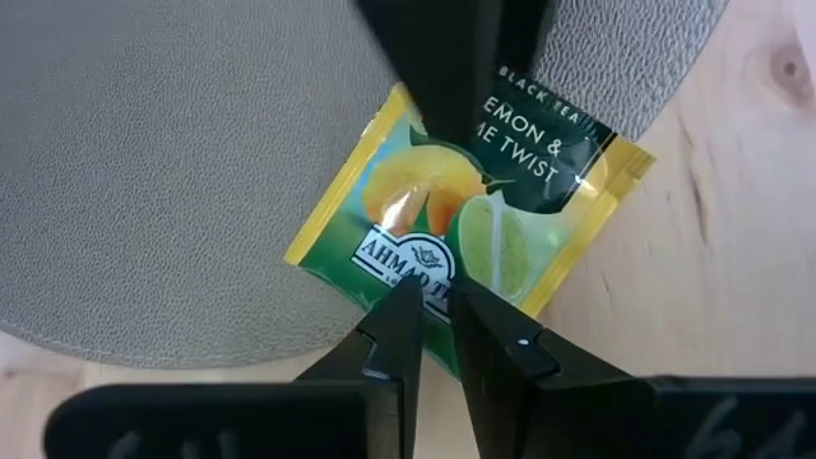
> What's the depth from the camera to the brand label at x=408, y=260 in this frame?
Around 4.1 inches
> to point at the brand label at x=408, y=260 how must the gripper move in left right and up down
Left by 0.4 inches; up by 0.5 inches
